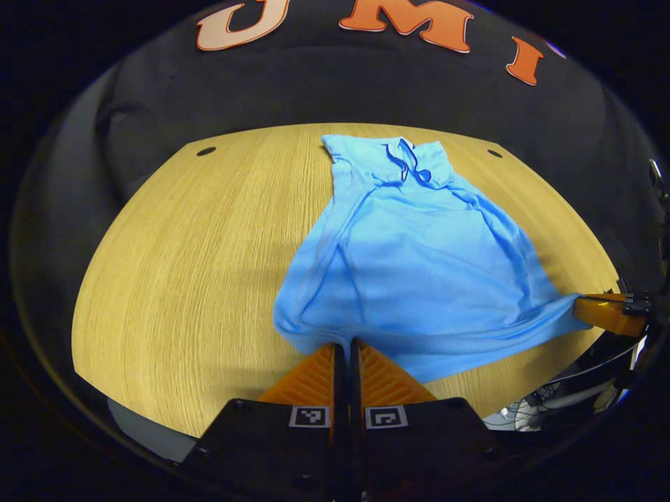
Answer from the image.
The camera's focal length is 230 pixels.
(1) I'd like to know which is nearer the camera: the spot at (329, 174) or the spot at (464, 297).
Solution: That's the spot at (464, 297).
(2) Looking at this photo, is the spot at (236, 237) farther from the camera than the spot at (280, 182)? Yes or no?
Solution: No.
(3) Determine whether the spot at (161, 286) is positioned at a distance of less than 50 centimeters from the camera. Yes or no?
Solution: Yes.
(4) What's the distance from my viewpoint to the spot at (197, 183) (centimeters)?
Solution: Approximately 36.3 centimeters.
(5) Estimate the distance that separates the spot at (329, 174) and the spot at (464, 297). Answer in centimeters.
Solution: Approximately 29.9 centimeters.
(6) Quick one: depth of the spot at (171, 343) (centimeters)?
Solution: 16.9 centimeters, roughly.
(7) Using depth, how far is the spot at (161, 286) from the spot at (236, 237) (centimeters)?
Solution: About 12.6 centimeters apart.
